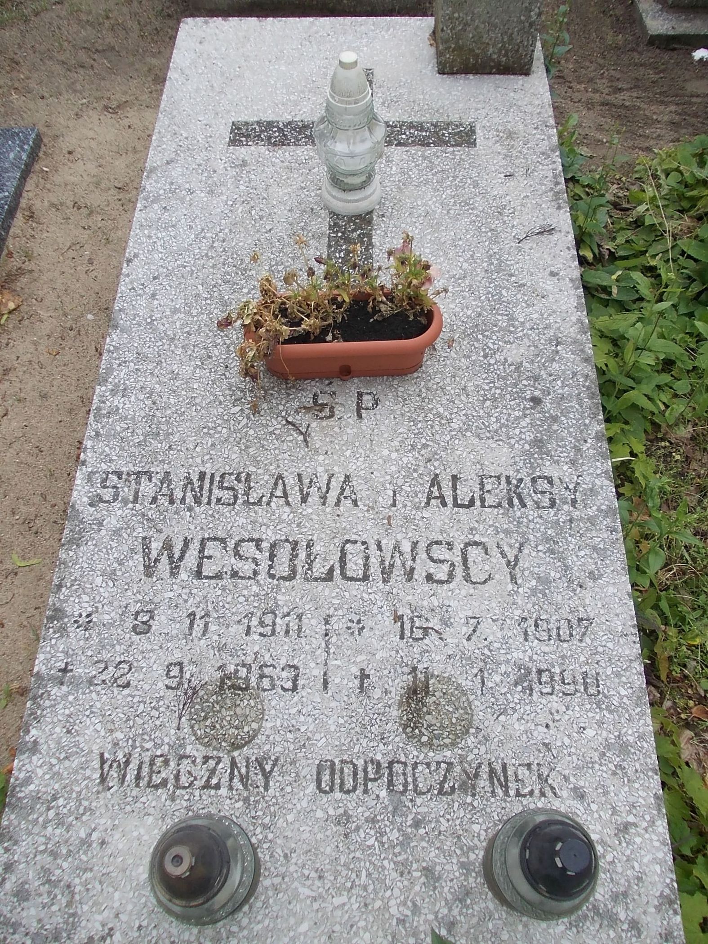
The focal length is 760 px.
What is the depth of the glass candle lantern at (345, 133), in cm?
135.8
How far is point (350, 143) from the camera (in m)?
1.294
